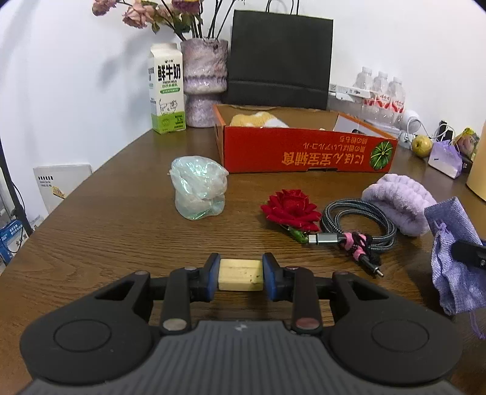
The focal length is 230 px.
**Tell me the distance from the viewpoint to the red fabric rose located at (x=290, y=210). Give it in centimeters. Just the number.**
20.3

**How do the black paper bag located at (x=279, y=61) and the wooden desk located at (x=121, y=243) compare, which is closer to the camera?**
wooden desk

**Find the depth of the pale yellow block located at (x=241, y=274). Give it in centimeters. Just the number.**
13.3

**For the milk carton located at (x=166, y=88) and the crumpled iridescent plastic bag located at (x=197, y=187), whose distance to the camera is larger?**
milk carton

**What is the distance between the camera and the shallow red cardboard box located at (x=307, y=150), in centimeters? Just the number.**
32.3

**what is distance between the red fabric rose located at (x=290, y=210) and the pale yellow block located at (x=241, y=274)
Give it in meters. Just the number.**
0.091

